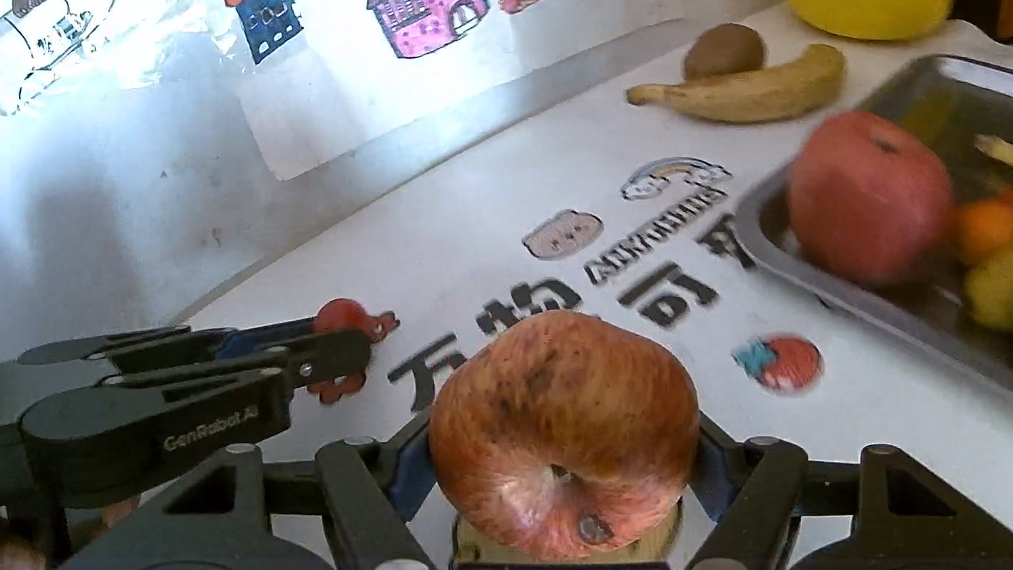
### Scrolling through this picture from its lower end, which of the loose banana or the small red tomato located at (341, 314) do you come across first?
the small red tomato

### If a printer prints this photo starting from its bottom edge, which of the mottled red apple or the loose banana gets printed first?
the mottled red apple

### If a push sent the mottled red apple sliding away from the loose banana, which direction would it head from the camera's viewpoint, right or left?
left

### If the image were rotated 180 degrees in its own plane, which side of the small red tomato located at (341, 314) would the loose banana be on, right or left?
left

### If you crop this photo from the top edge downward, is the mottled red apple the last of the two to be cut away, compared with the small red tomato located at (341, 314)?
yes

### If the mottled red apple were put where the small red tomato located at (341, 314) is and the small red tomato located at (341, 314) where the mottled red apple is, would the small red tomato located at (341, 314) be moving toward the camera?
yes

